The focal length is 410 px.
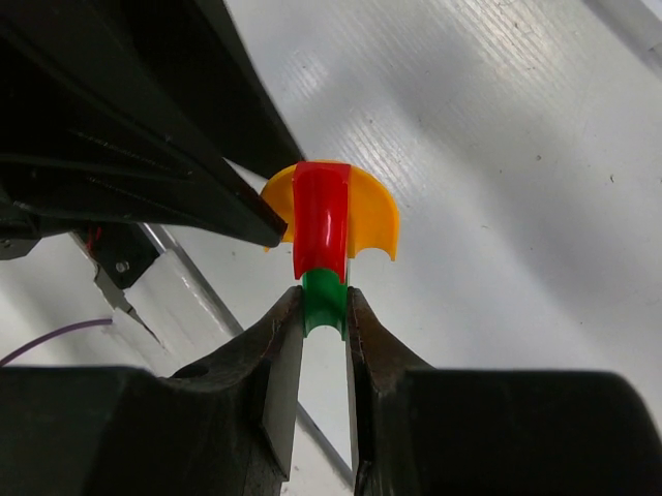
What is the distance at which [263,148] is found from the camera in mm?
140

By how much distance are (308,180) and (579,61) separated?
0.655 ft

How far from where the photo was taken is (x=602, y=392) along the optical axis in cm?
3.3

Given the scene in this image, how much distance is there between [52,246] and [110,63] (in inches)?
19.52

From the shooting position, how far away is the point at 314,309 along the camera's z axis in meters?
0.139

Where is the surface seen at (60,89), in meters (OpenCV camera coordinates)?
(-0.066, -0.037, 0.095)

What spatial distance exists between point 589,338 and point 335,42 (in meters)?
0.261

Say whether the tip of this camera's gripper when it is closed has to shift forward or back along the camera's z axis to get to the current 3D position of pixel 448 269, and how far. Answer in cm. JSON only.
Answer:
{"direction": "forward", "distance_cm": 13.9}

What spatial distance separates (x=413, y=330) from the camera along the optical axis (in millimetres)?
310

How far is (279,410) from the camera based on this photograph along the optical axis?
0.273 feet

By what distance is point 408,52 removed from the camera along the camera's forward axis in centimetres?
26.4

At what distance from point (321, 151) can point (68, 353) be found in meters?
0.456

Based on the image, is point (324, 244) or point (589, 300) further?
point (589, 300)

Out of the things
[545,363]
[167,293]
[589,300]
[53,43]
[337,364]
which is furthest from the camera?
[167,293]

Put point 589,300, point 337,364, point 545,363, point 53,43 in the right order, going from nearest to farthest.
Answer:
point 53,43
point 589,300
point 545,363
point 337,364

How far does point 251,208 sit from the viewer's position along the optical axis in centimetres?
12.1

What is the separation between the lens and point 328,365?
1.151 ft

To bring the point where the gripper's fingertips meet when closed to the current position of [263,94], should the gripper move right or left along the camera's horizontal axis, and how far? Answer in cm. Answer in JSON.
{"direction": "left", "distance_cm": 1.8}

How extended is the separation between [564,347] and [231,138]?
0.823ft

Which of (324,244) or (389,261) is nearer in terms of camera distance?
(324,244)

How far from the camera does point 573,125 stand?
23.7 centimetres

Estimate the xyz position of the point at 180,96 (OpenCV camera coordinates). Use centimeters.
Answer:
(-5.1, -4.8, 13.0)

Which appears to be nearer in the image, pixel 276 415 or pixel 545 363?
pixel 276 415

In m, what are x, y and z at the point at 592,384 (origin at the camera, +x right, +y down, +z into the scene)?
(0.021, 0.011, 0.033)

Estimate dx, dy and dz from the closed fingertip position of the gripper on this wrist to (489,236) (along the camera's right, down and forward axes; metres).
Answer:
(0.106, -0.025, 0.122)

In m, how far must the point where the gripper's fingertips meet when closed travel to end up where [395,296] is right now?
0.168

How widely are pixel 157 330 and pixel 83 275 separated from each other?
13.0 centimetres
